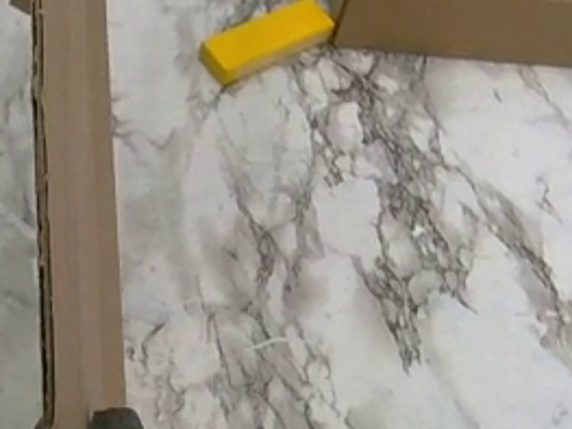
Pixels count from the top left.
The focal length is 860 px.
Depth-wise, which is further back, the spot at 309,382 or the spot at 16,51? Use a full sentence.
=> Depth comparison of the spot at 309,382 and the spot at 16,51: the farther is the spot at 16,51.
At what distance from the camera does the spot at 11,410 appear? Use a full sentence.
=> The distance between the lens and the spot at 11,410 is 41.0 centimeters.
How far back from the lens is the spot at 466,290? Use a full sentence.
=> The camera is separated from the spot at 466,290 by 50.9 centimeters.
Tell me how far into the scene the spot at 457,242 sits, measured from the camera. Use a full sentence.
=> The distance between the lens and the spot at 457,242 is 52.7 centimeters.
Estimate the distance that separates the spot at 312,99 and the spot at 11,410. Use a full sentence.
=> The segment joining the spot at 312,99 and the spot at 11,410 has a length of 27.6 centimeters.
